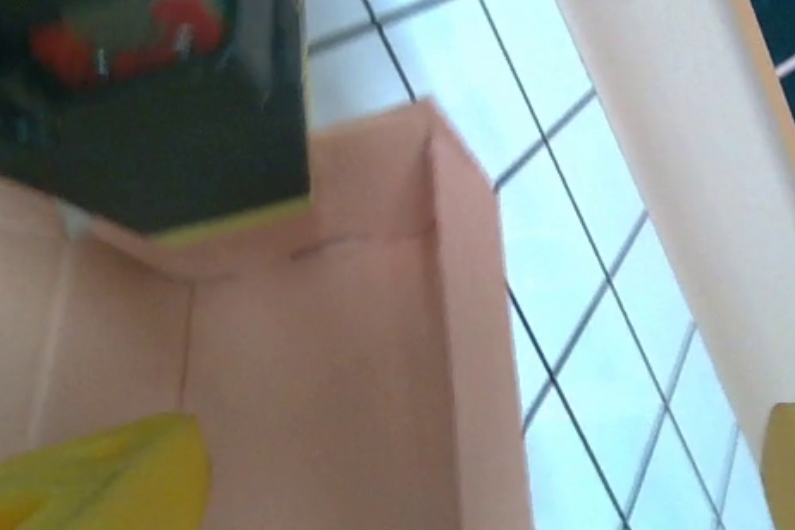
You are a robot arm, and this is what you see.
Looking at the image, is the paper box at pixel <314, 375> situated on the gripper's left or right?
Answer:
left
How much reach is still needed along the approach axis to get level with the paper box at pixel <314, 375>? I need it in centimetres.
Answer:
7.2
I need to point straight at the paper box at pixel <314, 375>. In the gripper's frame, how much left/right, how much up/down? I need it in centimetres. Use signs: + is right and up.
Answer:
-4.3, -5.2
